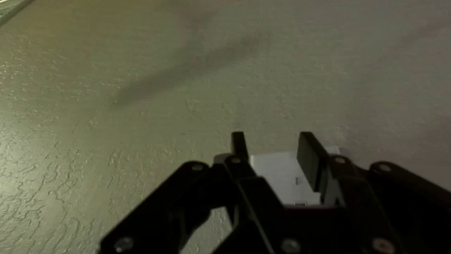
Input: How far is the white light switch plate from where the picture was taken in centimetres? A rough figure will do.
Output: 23cm.
